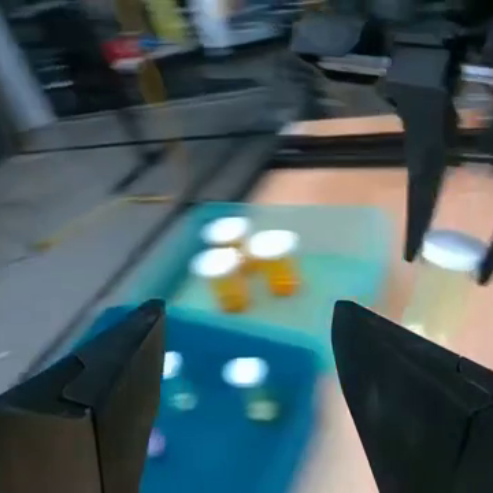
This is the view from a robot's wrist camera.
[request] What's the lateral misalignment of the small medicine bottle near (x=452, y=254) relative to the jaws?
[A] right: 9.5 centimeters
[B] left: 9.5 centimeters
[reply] [A]
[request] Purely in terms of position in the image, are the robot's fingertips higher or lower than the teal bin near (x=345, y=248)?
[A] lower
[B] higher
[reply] [A]
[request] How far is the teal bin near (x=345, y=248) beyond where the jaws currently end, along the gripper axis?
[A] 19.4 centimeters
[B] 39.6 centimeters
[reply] [B]
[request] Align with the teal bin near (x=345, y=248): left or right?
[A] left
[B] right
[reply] [B]
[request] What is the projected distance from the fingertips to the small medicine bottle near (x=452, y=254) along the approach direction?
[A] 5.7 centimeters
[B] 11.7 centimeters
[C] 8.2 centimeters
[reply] [C]
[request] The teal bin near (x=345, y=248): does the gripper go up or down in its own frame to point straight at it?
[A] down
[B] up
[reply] [A]
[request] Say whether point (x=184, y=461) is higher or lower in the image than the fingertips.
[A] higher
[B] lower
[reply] [B]
